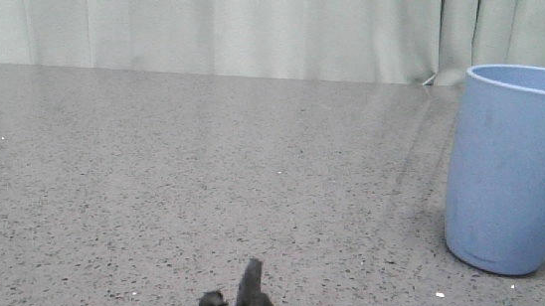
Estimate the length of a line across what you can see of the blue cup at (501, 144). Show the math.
Actual size ≈ 12.1 cm
Edge pixels: (501, 65), (501, 273)
Size in pixels = 273 - 65 = 208 px
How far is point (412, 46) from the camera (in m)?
0.740
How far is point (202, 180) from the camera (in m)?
0.385
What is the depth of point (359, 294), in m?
0.257
